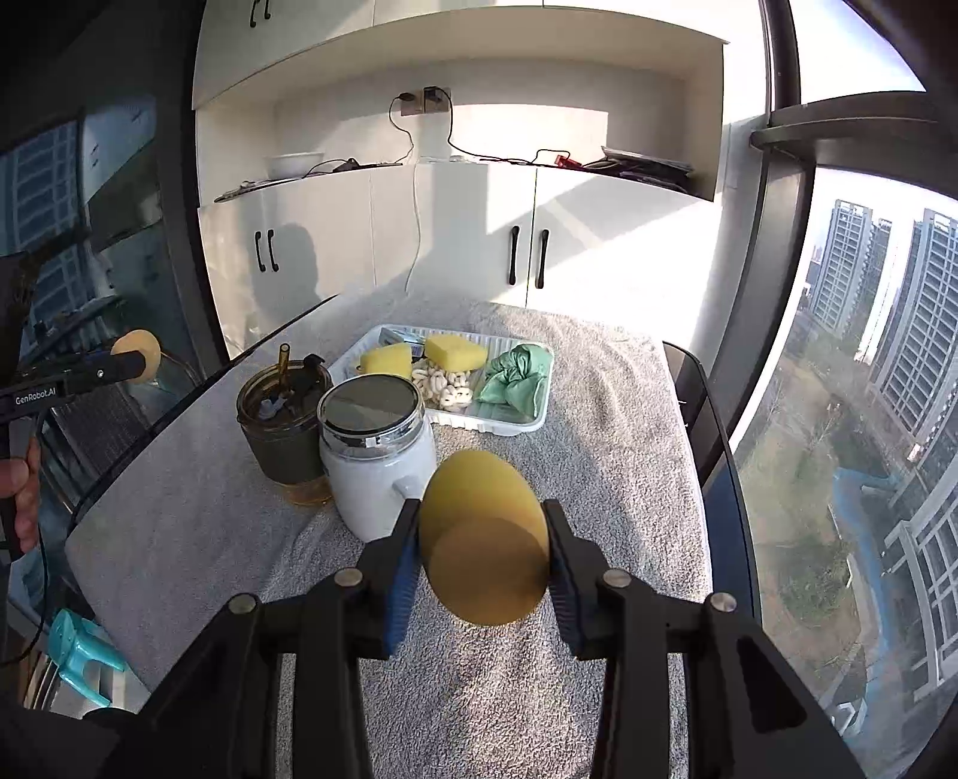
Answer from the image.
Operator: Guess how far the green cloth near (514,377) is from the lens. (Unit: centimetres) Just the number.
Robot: 41.9
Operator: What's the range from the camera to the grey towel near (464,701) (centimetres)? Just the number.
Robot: 18.7
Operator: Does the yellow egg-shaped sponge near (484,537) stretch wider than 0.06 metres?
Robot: No
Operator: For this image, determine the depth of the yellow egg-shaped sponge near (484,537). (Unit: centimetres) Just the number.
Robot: 9.0
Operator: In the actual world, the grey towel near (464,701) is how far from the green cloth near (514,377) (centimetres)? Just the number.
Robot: 33.2
